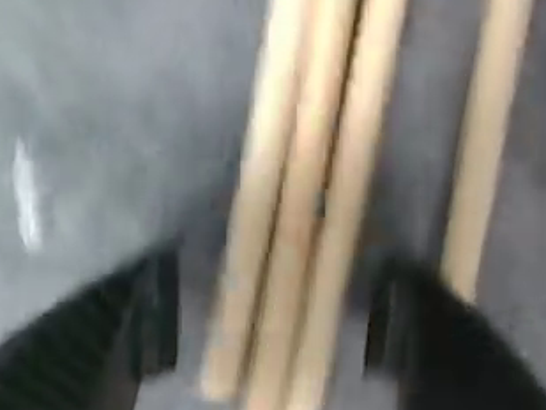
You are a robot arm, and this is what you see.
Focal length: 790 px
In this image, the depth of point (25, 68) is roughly 11 centimetres.
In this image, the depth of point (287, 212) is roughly 12 centimetres.
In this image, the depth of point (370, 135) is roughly 11 centimetres.
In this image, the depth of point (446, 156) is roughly 12 centimetres.
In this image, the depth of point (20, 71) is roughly 11 centimetres.
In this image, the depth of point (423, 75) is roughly 11 centimetres.
